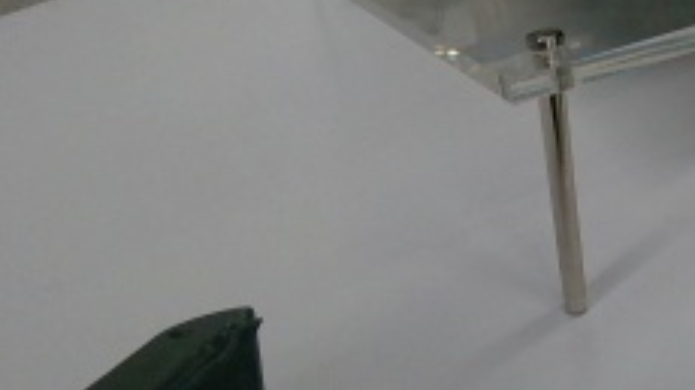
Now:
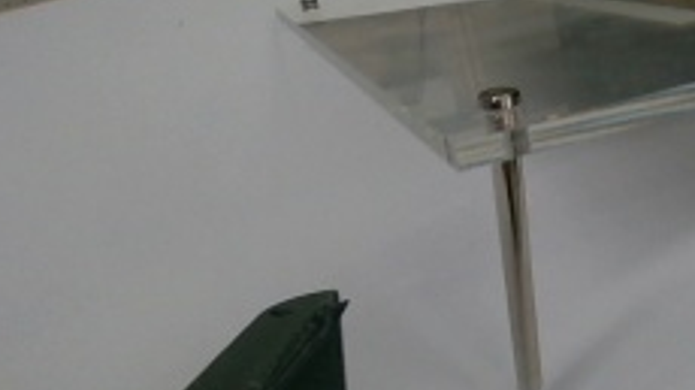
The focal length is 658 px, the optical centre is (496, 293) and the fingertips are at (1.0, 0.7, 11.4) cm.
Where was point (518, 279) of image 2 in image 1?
[563, 205]
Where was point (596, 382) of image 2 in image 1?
[638, 290]
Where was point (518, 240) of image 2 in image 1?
[563, 166]
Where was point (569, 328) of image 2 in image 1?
[610, 234]
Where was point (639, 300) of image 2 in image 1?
[677, 212]
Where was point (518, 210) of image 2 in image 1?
[562, 138]
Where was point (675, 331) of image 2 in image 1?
out of view
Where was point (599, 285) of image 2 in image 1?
[639, 200]
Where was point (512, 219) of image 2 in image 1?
[557, 147]
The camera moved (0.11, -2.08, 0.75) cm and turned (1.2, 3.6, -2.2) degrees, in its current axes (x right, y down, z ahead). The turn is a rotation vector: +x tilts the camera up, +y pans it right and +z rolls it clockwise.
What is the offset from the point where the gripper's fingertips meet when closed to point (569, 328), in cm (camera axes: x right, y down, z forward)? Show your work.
Same point in image 1: (610, 234)
Lens distortion: small
With the camera's turn undone = (610, 234) rotated by (-1.2, -3.6, 2.2) degrees = (570, 252)
Parallax in y = 252 - 328 = -76 px
Pixels from centre = 252 - 293 = -41 px
Depth = (focal length · move down - pixels from centre · move ahead) / parallax = (658 · (-2.08) - (-41) · 0.75) / (-76) = (-1368.64 - (-30.75)) / (-76) = -1337.89 / (-76) = 17.6 cm
Right of the camera = (x - centre x) · depth / focal length = (569 - 496) · 17.6 / 658 = 2.0 cm
Down from the camera = (y - centre y) · depth / focal length = (328 - 293) · 17.6 / 658 = 0.9 cm
Offset = (right, down, depth) - fingertips = (2.0, 0.9, 17.6) - (1.0, 0.7, 11.4) = (1.0, 0.2, 6.2) cm
Would the fingertips close on that exact spot? no
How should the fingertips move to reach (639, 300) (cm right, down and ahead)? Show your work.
Same point in image 1: (677, 212)
Lens distortion: small
With the camera's turn undone = (677, 212) rotated by (-1.2, -3.6, 2.2) degrees = (636, 233)
Parallax in y = 233 - 300 = -67 px
Pixels from centre = 233 - 293 = -60 px
Depth = (focal length · move down - pixels from centre · move ahead) / parallax = (658 · (-2.08) - (-60) · 0.75) / (-67) = (-1368.64 - (-45)) / (-67) = -1323.64 / (-67) = 19.8 cm
Right of the camera = (x - centre x) · depth / focal length = (639 - 496) · 19.8 / 658 = 4.3 cm
Down from the camera = (y - centre y) · depth / focal length = (300 - 293) · 19.8 / 658 = 0.2 cm
Offset = (right, down, depth) - fingertips = (4.3, 0.2, 19.8) - (1.0, 0.7, 11.4) = (3.3, -0.5, 8.4) cm
Would the fingertips close on that exact spot? no
